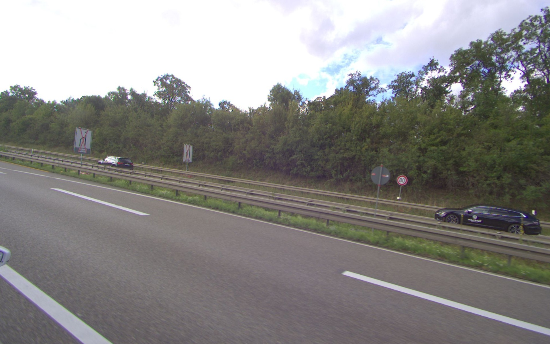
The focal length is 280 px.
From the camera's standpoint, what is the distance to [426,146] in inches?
970

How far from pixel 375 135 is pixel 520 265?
70.5 ft

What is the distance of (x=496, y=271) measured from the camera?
276 inches

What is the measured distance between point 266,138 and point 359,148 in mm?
11992

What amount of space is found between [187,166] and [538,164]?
34.4 meters

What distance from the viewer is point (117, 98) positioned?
192 ft

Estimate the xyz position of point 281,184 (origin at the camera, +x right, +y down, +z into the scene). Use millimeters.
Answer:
(491, 448, 26307)

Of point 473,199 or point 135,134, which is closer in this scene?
point 473,199

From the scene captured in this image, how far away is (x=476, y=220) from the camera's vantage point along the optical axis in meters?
15.6

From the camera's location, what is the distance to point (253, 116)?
126 feet

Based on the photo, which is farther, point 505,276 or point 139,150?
point 139,150

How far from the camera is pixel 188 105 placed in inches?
1647

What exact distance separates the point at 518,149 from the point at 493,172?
219 centimetres

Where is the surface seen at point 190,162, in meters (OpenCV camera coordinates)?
(-11.22, -2.09, 36.77)

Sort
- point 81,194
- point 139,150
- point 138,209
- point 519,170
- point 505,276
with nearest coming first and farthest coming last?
1. point 505,276
2. point 138,209
3. point 81,194
4. point 519,170
5. point 139,150

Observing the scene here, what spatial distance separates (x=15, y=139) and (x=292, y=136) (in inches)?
2934

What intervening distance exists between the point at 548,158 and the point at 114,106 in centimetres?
6515

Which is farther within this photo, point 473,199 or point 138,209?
point 473,199

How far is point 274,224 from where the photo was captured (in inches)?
387

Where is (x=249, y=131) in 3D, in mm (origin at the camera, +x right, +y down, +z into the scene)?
(-3254, -5727, 34723)

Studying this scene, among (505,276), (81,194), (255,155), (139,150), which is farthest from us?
(139,150)

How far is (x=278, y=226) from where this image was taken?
954 cm

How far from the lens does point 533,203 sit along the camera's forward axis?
19689mm
